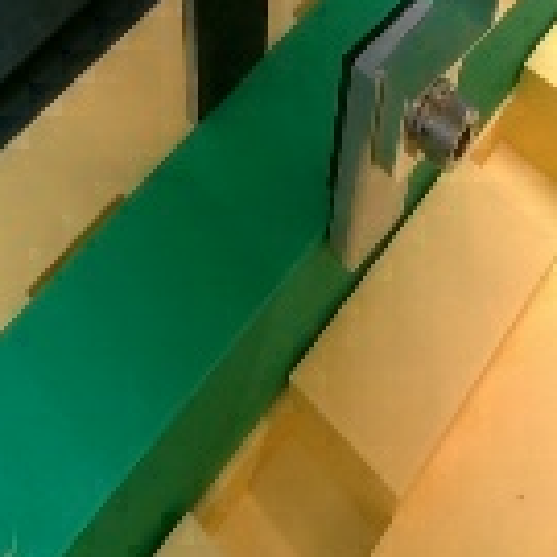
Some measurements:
How much extra distance from the camera does the surface at (451, 414) have compared with the surface at (125, 377) in mm? A rough figure will do. Just the number. 30
distance camera the surface at (105, 22)
In mm, please. A rough figure will do. Just the number. 279
Between the surface at (105, 22) and the surface at (88, 513), how far is it in mm? A rough figure will do. Just the number. 209
From the camera, how far is the surface at (245, 142) in mm? A rough figure will do. Just the number. 144
Give me the direct distance from the surface at (497, 200) to the surface at (18, 286). In mm, please. A rough figure will do. Just the number. 127
